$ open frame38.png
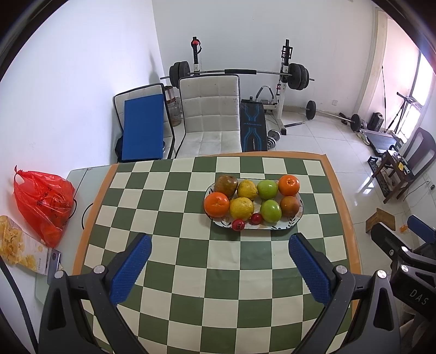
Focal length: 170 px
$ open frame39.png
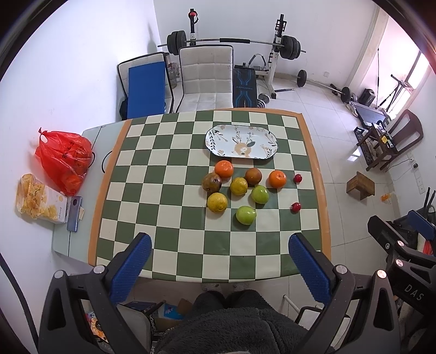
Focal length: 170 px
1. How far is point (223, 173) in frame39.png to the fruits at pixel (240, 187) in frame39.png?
77 millimeters.
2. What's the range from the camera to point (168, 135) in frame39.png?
670 millimeters.
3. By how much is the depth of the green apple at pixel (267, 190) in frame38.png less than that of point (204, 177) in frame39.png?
150 millimeters.
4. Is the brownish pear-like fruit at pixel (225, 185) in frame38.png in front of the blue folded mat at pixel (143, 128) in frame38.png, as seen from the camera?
Yes.
